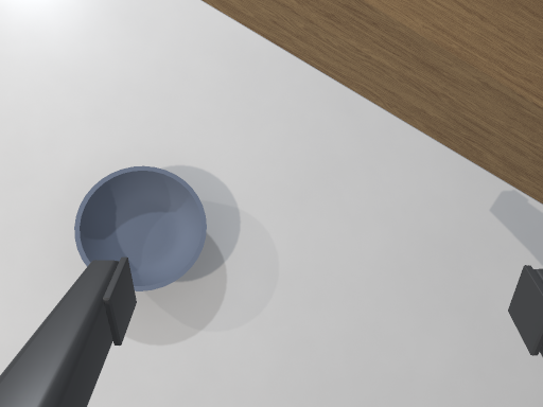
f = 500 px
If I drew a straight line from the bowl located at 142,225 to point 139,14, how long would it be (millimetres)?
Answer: 161
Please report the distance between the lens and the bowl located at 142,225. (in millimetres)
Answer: 324
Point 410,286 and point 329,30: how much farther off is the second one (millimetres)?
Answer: 1063
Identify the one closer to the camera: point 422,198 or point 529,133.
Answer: point 422,198
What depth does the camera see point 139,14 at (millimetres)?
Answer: 368
